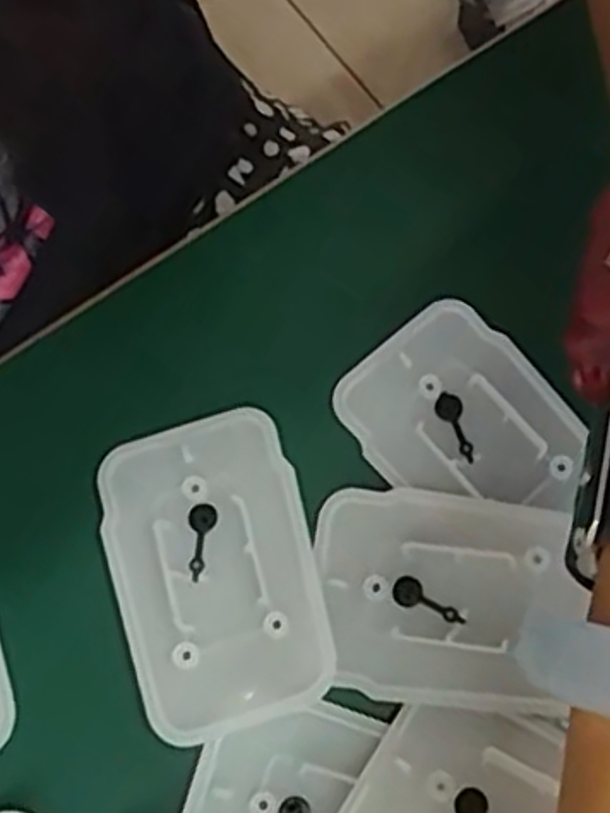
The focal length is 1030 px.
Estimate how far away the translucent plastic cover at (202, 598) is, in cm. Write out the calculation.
Edge pixels: (178, 426), (253, 724)
Real size ≈ 7.0 cm
Size in pixels = √((253 - 178)² + (724 - 426)²) = 307 px
Depth = focal length · real size / size in pixels = 1030 · 7.0 / 307 = 23.5 cm
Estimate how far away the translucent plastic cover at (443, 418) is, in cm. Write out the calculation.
Edge pixels: (405, 323), (570, 511)
Real size ≈ 6.0 cm
Size in pixels = √((570 - 405)² + (511 - 323)²) = 250 px
Depth = focal length · real size / size in pixels = 1030 · 6.0 / 250 = 24.7 cm
